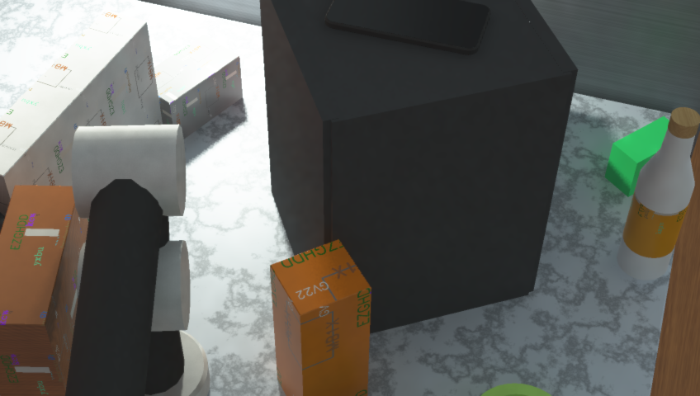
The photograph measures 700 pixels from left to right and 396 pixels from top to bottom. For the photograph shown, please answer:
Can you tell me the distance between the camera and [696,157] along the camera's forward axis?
2677 mm

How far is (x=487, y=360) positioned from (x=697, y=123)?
33.8cm

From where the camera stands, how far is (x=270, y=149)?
4.441 ft

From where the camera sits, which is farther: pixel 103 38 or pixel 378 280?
pixel 103 38

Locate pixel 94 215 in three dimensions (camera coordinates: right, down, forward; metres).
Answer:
(-0.232, 0.016, 1.035)

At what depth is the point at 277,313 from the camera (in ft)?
3.685

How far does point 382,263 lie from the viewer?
46.73 inches

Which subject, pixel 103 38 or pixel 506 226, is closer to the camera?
pixel 506 226

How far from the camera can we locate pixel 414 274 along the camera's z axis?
3.993 feet

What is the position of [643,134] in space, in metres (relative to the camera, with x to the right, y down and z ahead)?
(0.363, -0.079, 1.410)

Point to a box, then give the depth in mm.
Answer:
[321,323], 1070 mm

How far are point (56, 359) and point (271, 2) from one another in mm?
404

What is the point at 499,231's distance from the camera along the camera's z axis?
1.208m

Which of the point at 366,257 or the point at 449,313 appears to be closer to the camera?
the point at 366,257

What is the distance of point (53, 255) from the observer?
42.09 inches

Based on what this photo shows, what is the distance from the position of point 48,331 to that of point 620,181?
29.06 inches

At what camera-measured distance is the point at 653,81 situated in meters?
1.508

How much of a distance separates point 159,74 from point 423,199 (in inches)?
18.99
